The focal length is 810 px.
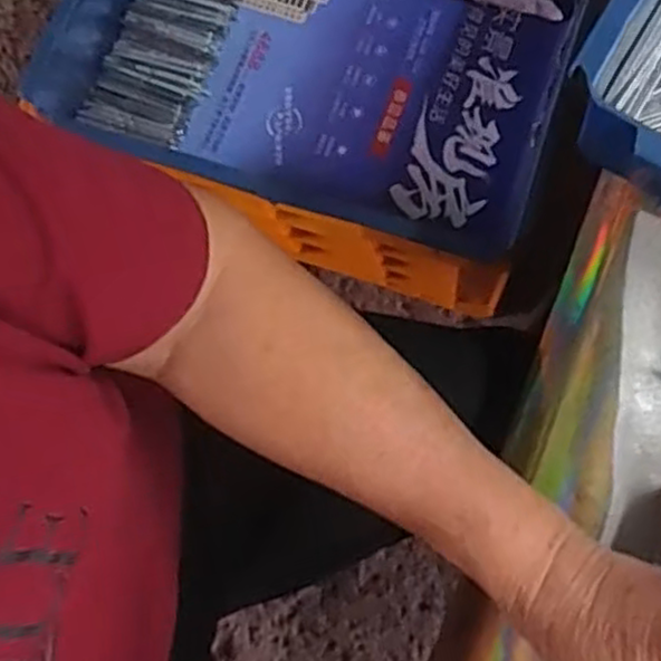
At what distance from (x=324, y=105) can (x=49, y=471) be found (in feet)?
1.628

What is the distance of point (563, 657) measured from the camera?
1.015 feet

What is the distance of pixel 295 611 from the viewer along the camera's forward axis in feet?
2.972

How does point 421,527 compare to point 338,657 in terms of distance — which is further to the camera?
point 338,657

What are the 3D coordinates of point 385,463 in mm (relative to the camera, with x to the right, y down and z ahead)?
(23, 51, 326)

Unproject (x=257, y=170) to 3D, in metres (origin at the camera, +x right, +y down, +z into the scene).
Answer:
(-0.061, -0.139, 0.691)

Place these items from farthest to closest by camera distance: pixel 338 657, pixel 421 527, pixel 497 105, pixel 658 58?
pixel 338 657 → pixel 497 105 → pixel 658 58 → pixel 421 527

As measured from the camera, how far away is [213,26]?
0.698m

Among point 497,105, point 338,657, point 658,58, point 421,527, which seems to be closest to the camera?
point 421,527

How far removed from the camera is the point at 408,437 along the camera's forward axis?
0.327m

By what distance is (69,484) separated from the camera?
0.279 meters

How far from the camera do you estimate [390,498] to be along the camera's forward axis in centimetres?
32.9

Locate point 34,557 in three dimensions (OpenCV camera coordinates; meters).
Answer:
(-0.088, 0.067, 0.269)

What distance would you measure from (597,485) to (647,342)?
0.072 metres

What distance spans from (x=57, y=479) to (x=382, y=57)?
20.83 inches

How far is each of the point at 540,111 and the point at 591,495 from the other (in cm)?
37.4

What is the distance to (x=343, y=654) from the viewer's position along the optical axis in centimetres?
89.5

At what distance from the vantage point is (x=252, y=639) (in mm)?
902

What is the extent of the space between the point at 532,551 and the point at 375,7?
0.534 meters

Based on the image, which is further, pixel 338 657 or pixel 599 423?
pixel 338 657

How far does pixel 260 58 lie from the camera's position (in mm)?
704

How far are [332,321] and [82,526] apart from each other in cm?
11.2
